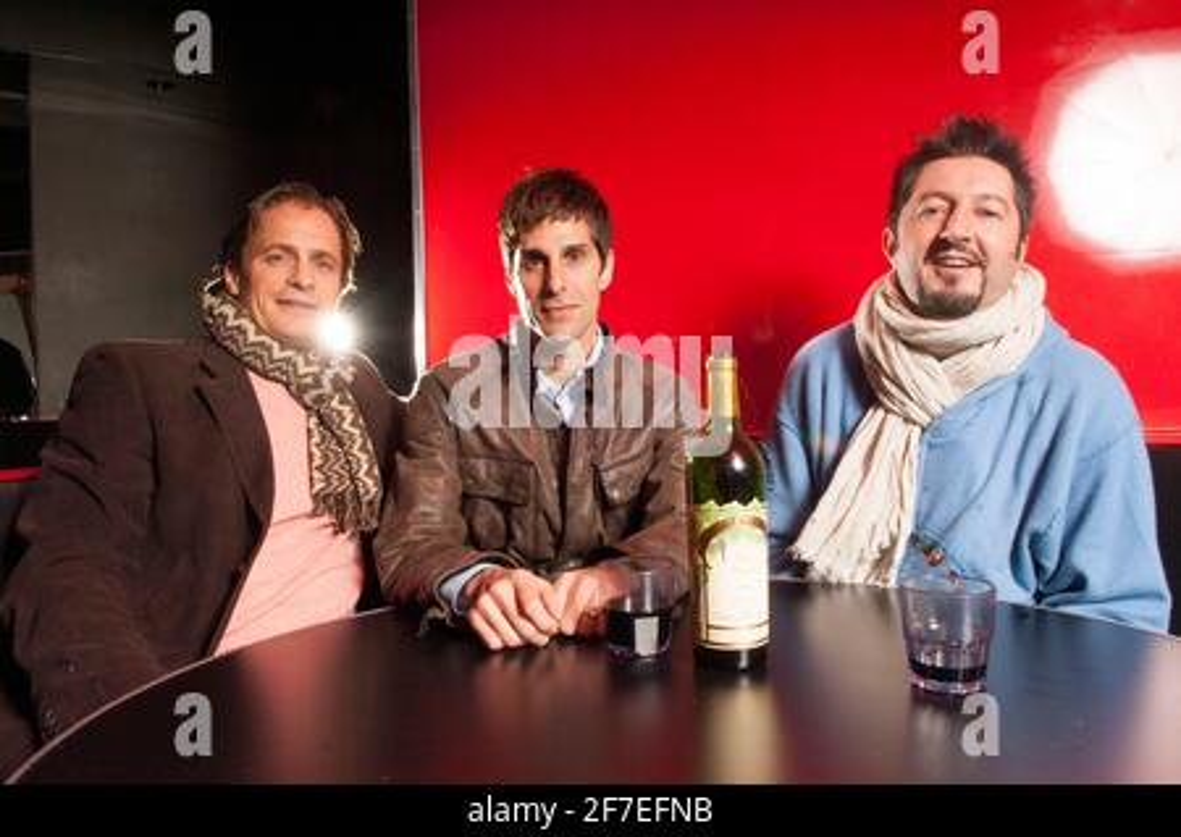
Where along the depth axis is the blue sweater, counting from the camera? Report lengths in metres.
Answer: 1.68 m
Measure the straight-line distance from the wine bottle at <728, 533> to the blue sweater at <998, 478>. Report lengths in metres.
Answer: 0.67 m
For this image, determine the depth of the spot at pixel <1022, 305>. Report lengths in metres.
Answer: 1.72 m
